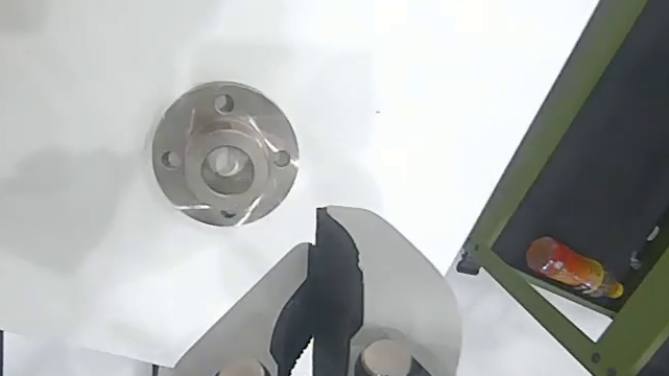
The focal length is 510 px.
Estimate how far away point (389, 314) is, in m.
0.094
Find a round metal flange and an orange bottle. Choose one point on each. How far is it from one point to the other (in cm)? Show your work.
Round metal flange: pixel (221, 149), depth ≈ 18.3 cm
Orange bottle: pixel (546, 256), depth ≈ 82.8 cm
Gap across the image ≈ 40.9 cm
Depth gap = 82.8 - 18.3 = 64.5 cm
Distance = √(gap across the image² + depth gap²) = √(40.9² + 64.5²) = 76.4 cm
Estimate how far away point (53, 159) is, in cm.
19.2
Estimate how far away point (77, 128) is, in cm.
18.9
